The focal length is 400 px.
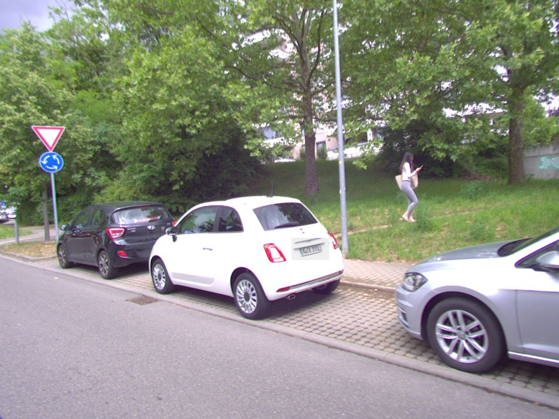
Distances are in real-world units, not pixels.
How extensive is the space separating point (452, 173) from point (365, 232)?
15.4 m

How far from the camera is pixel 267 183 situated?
73.0 feet

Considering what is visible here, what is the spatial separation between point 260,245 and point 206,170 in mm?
16462

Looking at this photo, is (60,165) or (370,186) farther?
(370,186)

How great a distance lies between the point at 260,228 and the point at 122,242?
4192mm

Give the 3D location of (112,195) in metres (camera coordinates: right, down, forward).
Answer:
(-7.99, -0.68, 19.73)

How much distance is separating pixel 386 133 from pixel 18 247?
1828cm

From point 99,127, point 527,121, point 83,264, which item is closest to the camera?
point 83,264

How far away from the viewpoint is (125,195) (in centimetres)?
1936

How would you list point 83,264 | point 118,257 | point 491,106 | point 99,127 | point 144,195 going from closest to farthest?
point 118,257 → point 83,264 → point 491,106 → point 144,195 → point 99,127

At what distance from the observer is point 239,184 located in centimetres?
2154

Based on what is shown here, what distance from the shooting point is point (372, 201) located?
1435 cm

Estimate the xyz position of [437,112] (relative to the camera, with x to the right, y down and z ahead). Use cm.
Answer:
(470, -282, 1179)

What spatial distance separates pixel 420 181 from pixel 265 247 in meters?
18.6

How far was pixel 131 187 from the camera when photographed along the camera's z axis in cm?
1984

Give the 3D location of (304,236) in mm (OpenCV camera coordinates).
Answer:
(329, 340, 5315)

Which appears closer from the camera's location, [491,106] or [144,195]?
[491,106]

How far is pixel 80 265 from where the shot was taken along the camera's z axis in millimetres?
9338

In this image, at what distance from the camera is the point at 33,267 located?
1057cm

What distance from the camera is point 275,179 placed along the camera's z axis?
918 inches

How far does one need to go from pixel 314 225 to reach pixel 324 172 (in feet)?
61.1

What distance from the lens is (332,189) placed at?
19673mm

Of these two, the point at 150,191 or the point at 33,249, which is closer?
the point at 33,249
